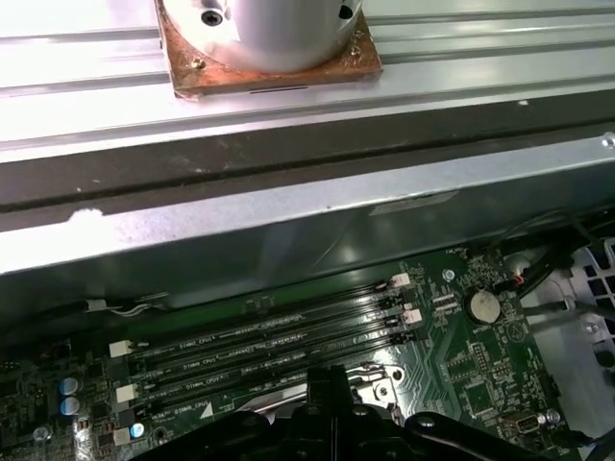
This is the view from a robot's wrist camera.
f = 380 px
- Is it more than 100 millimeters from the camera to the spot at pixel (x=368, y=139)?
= no
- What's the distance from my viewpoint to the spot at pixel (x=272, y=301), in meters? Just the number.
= 0.211
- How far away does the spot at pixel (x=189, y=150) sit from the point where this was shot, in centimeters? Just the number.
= 6.8
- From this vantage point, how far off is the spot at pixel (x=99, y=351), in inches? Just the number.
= 7.4
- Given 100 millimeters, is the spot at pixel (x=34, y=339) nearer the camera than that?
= no
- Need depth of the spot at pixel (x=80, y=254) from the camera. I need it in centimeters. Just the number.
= 6.1
